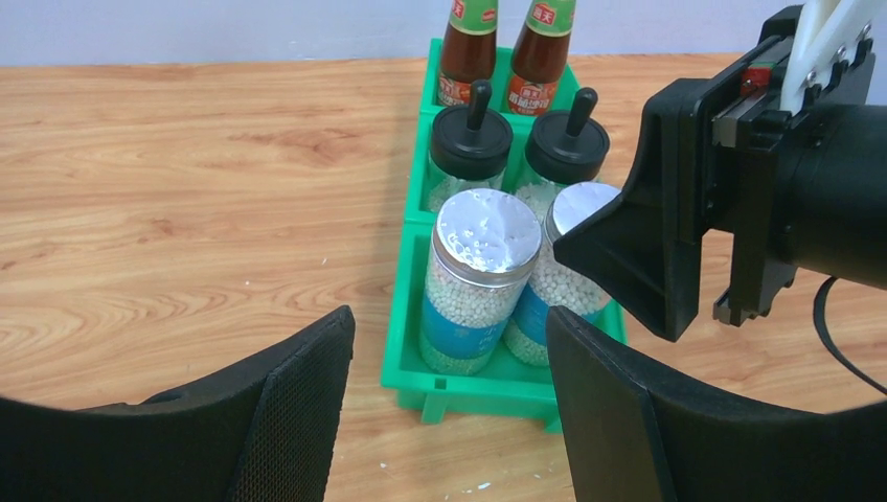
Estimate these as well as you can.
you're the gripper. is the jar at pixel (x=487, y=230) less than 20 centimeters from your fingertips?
yes
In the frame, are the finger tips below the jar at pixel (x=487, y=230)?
yes
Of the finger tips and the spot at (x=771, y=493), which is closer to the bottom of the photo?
the spot at (x=771, y=493)
